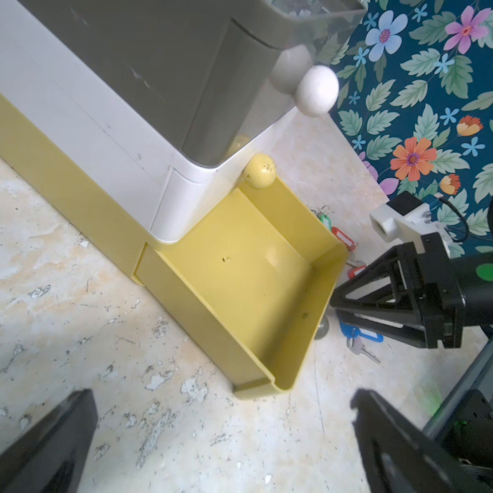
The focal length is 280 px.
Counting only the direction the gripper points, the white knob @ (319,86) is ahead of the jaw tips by 14 centimeters.
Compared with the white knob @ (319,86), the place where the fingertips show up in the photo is lower.
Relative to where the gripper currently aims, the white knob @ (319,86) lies 6 centimeters right and 10 centimeters up.
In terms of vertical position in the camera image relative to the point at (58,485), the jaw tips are further up.
